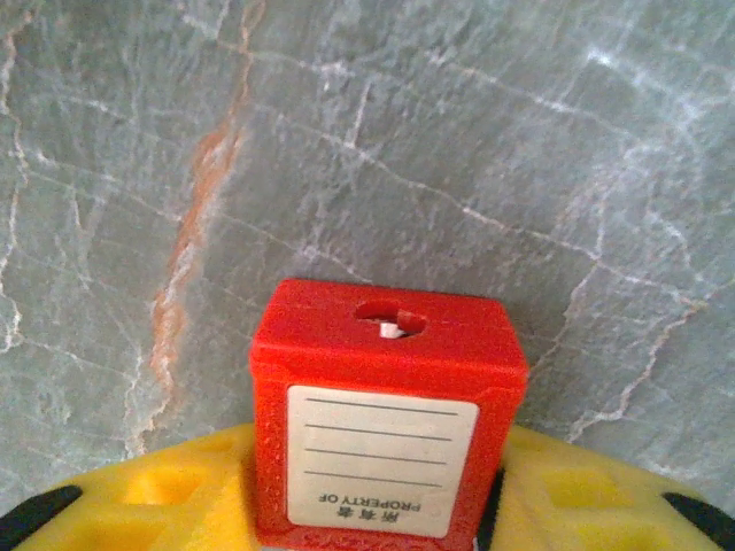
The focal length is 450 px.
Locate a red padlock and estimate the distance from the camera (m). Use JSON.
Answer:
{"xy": [386, 379], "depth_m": 0.066}

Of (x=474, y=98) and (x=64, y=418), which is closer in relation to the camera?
(x=474, y=98)

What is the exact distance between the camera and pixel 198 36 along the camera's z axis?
2.47 inches

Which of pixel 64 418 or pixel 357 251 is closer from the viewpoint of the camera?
pixel 357 251

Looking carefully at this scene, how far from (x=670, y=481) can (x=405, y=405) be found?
1.54 inches

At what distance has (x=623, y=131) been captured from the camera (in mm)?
64

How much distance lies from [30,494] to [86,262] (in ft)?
0.234

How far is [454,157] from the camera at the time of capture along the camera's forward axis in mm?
68

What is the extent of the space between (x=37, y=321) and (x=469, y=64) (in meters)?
0.090

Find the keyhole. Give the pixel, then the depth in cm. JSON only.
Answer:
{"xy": [391, 318], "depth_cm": 7.6}

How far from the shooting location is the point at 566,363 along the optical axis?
82mm

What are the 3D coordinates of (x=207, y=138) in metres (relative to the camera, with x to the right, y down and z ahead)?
(-0.024, -0.021, 0.069)

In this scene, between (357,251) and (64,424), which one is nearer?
(357,251)

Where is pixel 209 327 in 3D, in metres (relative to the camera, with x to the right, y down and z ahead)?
(-0.029, 0.010, 0.084)

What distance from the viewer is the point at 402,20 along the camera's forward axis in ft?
0.197

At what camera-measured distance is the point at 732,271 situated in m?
0.072

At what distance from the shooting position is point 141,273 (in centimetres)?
8.0

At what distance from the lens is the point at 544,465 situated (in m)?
0.070

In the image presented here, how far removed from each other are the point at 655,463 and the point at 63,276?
121 millimetres
